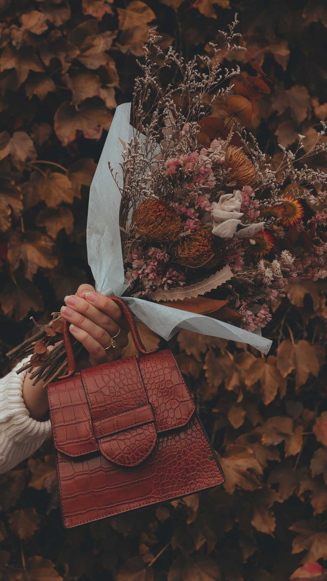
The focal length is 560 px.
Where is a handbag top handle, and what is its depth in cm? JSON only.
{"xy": [131, 329], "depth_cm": 74.7}
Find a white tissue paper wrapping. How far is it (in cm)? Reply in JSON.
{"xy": [113, 249], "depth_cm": 75.5}
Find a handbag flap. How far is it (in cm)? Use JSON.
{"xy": [119, 408], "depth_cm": 69.5}
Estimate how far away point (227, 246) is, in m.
0.755
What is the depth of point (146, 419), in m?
0.690
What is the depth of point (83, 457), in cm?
67.6
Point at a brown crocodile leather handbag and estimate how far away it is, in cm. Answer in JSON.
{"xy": [126, 434], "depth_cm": 68.5}
